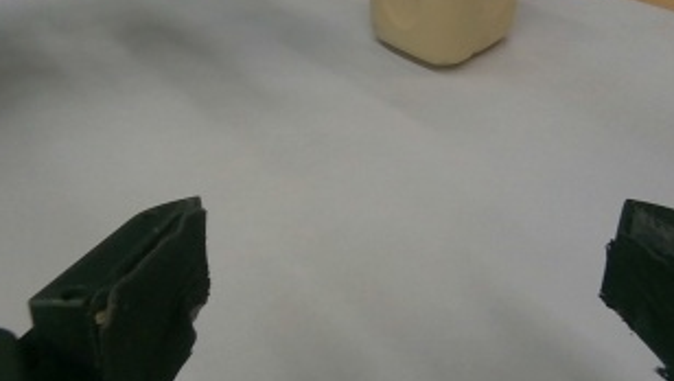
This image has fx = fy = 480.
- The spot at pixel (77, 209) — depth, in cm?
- ~25.3 centimetres.
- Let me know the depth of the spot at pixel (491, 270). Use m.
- ~0.205 metres.
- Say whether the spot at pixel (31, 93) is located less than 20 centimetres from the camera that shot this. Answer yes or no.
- No.
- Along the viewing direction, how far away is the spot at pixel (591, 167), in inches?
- ~9.6 inches.
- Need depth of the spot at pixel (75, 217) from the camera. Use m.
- ~0.249 metres.
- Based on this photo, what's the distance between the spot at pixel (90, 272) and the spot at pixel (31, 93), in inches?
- ~13.0 inches.
